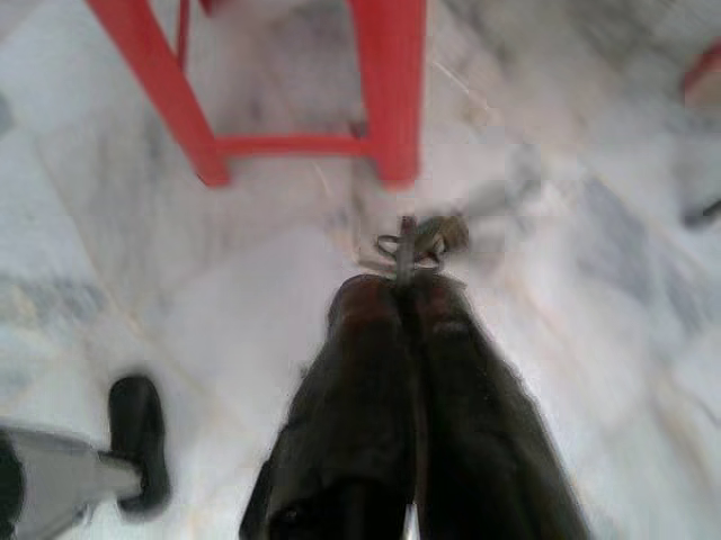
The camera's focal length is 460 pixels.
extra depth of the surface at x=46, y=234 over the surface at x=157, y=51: 28.8 cm
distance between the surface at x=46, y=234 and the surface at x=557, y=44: 86.5 cm
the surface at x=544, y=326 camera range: 66.7 cm
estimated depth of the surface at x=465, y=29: 73.2 cm
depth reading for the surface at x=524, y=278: 67.5 cm
